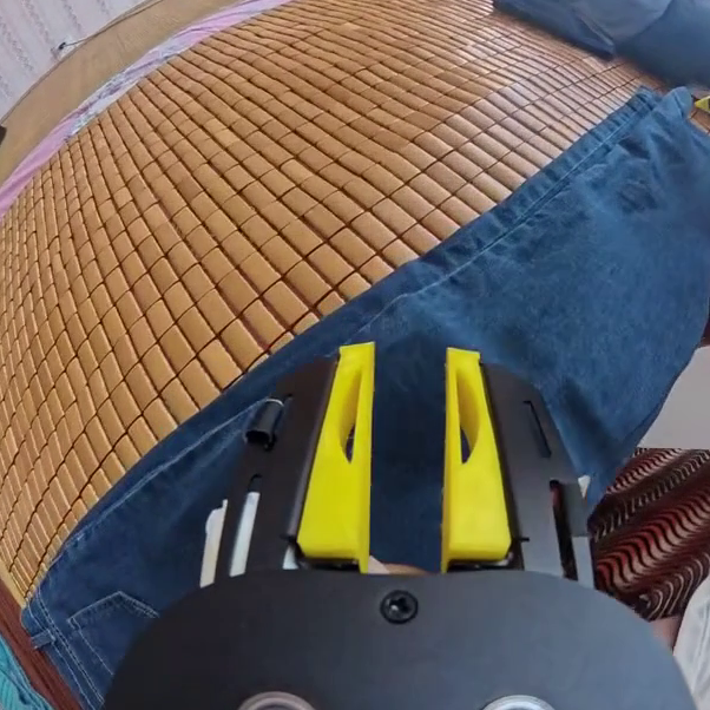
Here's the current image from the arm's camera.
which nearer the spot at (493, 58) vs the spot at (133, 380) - the spot at (133, 380)
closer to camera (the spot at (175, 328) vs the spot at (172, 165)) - the spot at (175, 328)
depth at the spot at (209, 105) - 40.1 cm
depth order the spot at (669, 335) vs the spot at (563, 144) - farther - the spot at (563, 144)
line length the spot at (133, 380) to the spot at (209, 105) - 41.3 cm
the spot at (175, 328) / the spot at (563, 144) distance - 48.6 cm
